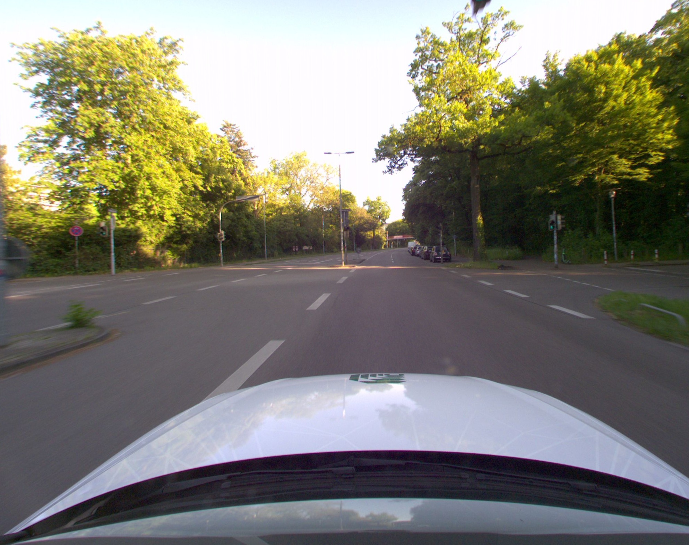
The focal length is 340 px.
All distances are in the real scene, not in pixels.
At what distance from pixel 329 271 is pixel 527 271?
36.5 feet

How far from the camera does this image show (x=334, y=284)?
1381 centimetres

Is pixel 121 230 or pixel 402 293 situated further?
pixel 121 230

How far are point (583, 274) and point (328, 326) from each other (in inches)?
522

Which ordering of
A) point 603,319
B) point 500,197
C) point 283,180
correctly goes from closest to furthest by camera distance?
point 603,319 < point 500,197 < point 283,180

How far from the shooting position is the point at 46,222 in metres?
20.9

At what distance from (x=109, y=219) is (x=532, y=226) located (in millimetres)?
39538

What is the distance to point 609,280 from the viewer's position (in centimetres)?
1229

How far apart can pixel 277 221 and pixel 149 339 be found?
1632 inches

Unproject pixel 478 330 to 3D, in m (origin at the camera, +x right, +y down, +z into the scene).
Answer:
(2.45, 1.03, 6.02)

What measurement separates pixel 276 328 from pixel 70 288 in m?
12.9

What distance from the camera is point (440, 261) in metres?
29.6

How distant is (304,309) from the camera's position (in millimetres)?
8597

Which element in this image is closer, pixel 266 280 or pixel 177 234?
pixel 266 280

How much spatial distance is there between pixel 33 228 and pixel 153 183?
650 cm

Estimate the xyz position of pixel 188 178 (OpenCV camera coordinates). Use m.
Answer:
(-12.58, -7.64, 28.13)

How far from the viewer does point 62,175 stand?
77.7 feet

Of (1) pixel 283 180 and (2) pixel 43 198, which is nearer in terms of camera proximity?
(2) pixel 43 198

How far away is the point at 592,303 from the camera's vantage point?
818cm

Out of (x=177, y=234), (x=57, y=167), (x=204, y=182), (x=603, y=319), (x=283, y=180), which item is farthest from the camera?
(x=283, y=180)

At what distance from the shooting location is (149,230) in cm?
2587

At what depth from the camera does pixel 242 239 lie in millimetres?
40052

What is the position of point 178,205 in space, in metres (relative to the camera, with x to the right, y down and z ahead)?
(-12.24, -5.00, 25.96)
